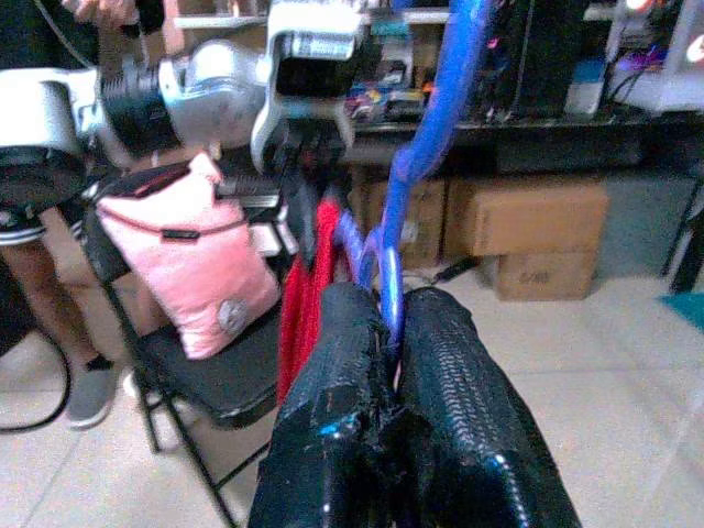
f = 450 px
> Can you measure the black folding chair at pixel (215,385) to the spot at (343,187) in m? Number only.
0.701
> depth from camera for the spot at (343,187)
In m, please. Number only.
0.278
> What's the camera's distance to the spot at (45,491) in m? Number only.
1.078
